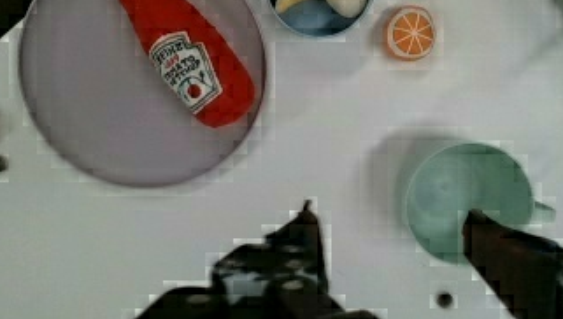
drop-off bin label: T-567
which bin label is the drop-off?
The drop-off bin label is T-567.
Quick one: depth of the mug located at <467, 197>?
57.0 cm
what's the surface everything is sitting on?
a white tabletop
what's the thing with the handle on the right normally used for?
holding drinks
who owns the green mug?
Can't tell who owns it from the photo.
